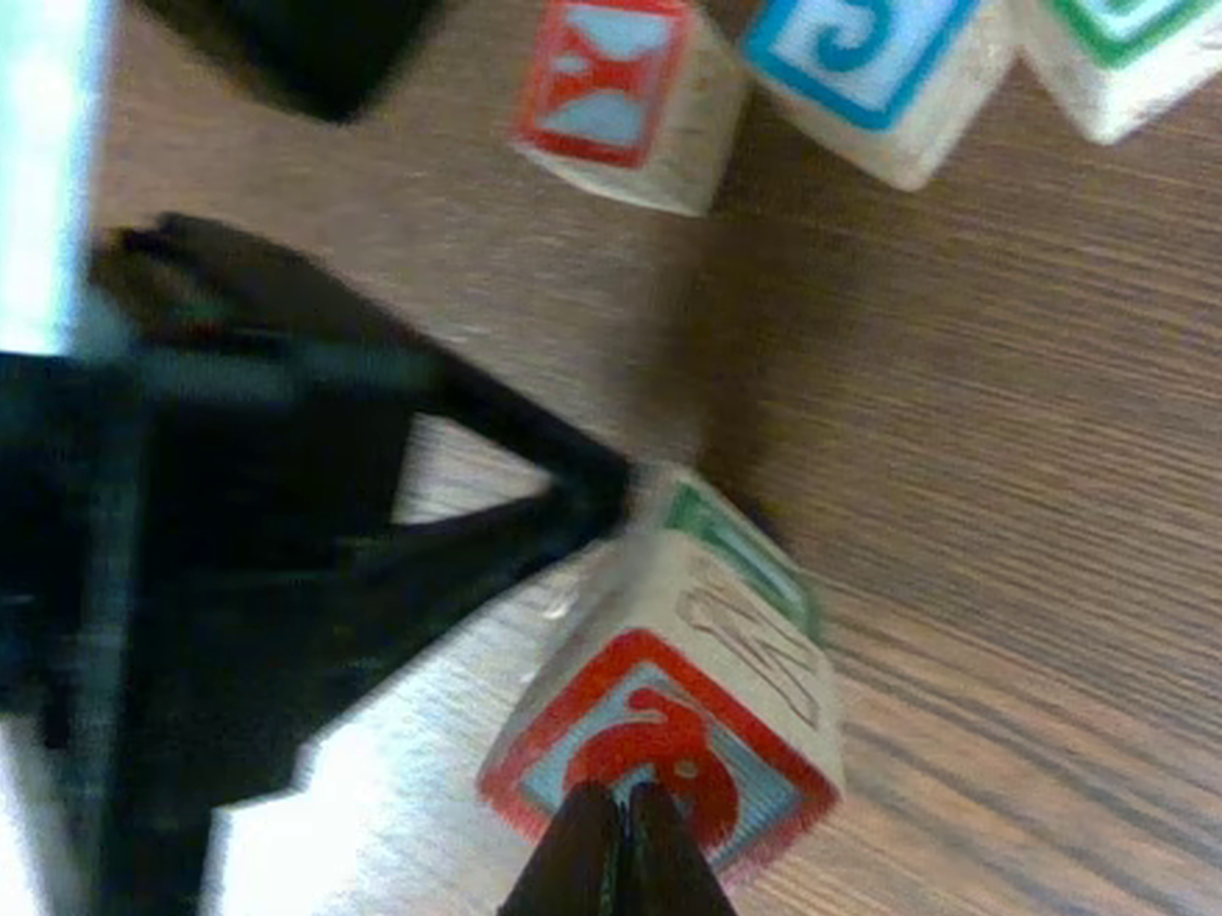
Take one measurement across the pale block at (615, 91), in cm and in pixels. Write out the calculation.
Physical size ≈ 4.1 cm
Edges: (533, 70), (735, 122)
Apparent size = sqrt((735 - 533)^2 + (122 - 70)^2) = 209 px
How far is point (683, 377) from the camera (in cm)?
19.0
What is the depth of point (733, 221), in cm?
18.5
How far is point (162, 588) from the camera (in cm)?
7.9
